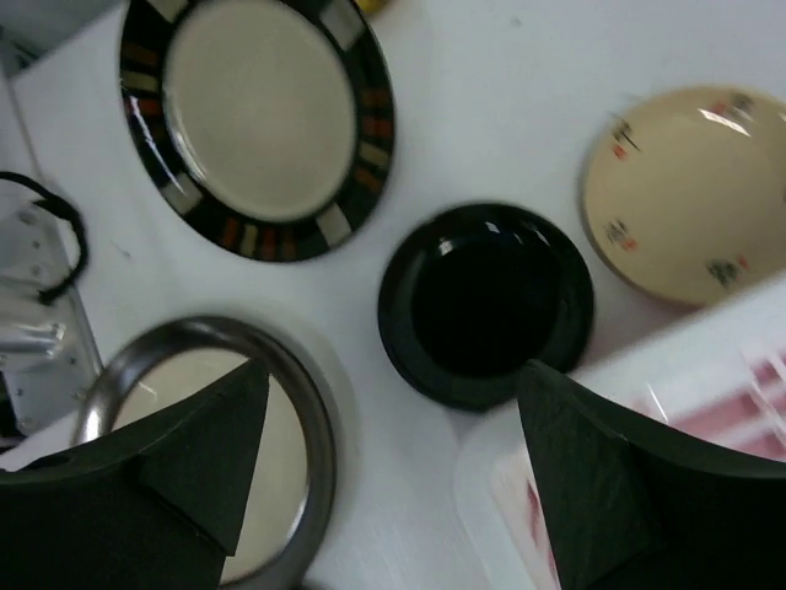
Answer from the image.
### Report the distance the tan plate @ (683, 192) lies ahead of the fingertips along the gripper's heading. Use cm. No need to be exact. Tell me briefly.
Roughly 19 centimetres.

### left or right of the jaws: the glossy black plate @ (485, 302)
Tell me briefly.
My answer: right.

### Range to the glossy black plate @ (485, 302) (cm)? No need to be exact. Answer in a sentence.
That's 35 centimetres.

